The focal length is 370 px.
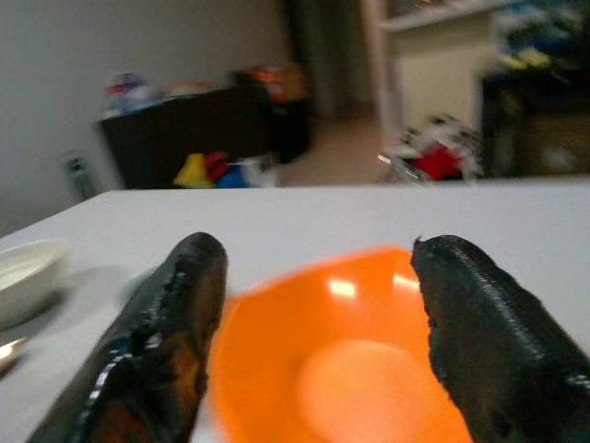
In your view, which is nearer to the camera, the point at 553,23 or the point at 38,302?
the point at 38,302

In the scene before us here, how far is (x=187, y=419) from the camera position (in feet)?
0.220

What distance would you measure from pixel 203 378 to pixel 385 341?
9.58 inches

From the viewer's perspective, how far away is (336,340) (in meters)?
0.302

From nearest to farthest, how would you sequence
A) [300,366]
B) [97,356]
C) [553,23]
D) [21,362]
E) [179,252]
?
1. [97,356]
2. [179,252]
3. [300,366]
4. [21,362]
5. [553,23]

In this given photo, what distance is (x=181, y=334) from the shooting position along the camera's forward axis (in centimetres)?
6.6

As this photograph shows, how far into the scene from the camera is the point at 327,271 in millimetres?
314

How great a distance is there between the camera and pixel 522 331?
6.1 cm

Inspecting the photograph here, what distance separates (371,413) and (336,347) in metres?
0.062

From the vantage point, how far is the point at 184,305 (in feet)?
0.231

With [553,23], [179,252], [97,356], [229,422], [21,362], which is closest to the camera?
[97,356]

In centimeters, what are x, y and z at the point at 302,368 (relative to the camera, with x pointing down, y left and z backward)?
(11.4, -0.7, -28.6)

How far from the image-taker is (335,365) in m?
0.287

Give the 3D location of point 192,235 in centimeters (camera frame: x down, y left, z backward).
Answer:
(0.4, 2.4, -8.9)

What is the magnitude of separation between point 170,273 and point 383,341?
251mm

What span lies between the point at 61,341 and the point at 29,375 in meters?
0.045

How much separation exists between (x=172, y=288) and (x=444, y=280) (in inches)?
2.21

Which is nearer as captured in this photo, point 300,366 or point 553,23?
point 300,366

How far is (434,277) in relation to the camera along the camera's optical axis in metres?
0.084

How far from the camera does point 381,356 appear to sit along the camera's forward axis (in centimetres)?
28.4

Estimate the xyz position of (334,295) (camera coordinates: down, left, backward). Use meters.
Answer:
(0.064, -0.033, -0.309)

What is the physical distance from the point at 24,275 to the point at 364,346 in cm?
49.4
